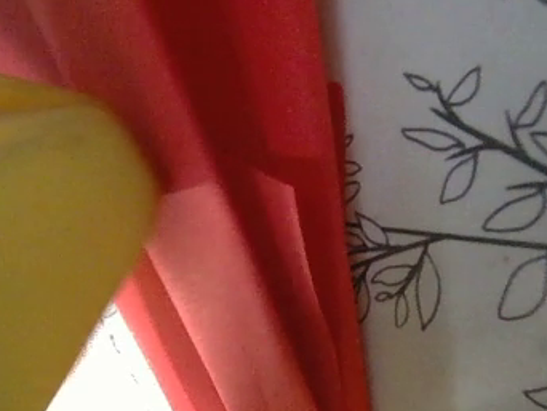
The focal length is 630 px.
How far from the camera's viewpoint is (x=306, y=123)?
6.5cm

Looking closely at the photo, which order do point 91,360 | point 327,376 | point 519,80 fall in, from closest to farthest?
point 519,80
point 327,376
point 91,360

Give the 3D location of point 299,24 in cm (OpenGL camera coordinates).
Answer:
(0.2, 1.8, -6.3)

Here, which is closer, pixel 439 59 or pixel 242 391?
pixel 439 59

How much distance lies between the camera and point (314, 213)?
0.067 meters

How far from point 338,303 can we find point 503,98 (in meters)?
0.028

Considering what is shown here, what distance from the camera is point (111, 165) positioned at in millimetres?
67

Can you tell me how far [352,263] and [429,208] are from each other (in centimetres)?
1.2

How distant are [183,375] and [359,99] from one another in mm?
53

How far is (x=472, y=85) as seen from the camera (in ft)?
0.178

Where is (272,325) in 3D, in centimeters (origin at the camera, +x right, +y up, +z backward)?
(0.0, -1.4, -7.4)

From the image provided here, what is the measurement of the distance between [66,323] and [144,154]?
0.081ft

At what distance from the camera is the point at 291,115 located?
66 millimetres

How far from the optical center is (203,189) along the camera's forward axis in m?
0.074

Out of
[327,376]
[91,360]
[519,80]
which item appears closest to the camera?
[519,80]

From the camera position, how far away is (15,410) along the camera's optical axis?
60 millimetres

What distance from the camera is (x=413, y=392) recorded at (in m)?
0.066

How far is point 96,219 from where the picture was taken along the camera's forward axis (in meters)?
0.066

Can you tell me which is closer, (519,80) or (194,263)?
(519,80)

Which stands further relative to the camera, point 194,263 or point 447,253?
point 194,263

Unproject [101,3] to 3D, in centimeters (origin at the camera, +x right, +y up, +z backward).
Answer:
(-2.1, 2.5, -7.7)

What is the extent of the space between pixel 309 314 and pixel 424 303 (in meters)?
0.014

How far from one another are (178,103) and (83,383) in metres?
0.089
